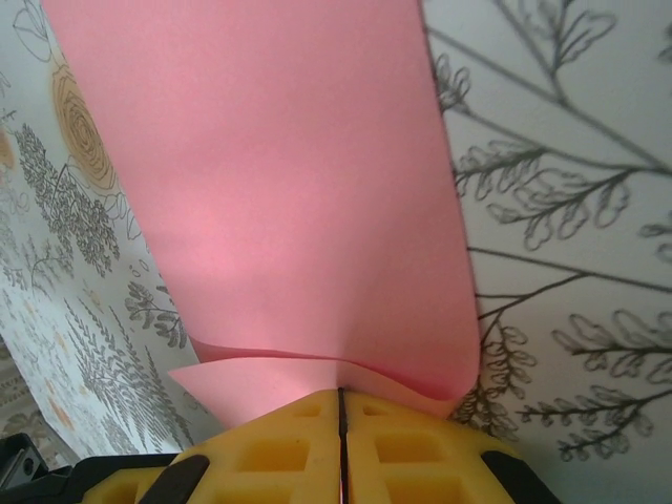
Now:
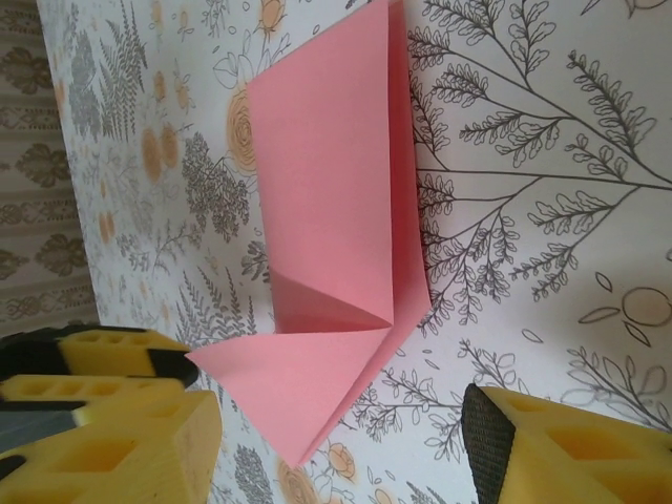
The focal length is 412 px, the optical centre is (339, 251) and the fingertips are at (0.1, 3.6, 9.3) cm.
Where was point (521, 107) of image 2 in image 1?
[545, 139]
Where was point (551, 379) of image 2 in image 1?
out of view
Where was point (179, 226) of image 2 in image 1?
[43, 245]
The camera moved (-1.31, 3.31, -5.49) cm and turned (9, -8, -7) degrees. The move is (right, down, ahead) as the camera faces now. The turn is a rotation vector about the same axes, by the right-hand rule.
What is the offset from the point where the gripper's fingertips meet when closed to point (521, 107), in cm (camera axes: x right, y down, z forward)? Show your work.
Match in image 1: (545, 139)
Lens distortion: small
Corrected for the turn = (545, 139) rotated by (-9, 8, 7) degrees = (625, 230)
Shift in y = 230 - 107 = 123 px
Pixels from centre = 230 - 251 = -21 px
Depth = (focal length * move down - pixels from centre * move ahead) / shift = (412 * 3.31 - (-21) * (-5.49)) / 123 = (1363.72 - 115.29) / 123 = 1248.43 / 123 = 10.1 cm
Right of the camera = (x - centre x) * depth / focal length = (521 - 339) * 10.1 / 412 = 4.5 cm
Down from the camera = (y - centre y) * depth / focal length = (107 - 251) * 10.1 / 412 = -3.5 cm
From the fingertips = (right, down, depth) - fingertips = (4.5, -3.5, 10.1) - (0.1, 3.6, 9.3) = (4.4, -7.1, 0.8) cm
Between the fingers? no
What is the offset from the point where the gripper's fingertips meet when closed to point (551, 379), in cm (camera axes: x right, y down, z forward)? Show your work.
Match in image 1: out of view, so can't triangulate
Depth by eye: about 10.7 cm
Right of the camera = (x - centre x) * depth / focal length = (551 - 339) * 10.7 / 412 = 5.5 cm
Down from the camera = (y - centre y) * depth / focal length = (379 - 251) * 10.7 / 412 = 3.3 cm
From the fingertips = (right, down, depth) - fingertips = (5.5, 3.3, 10.7) - (0.1, 3.6, 9.3) = (5.4, -0.3, 1.4) cm
Between the fingers? no
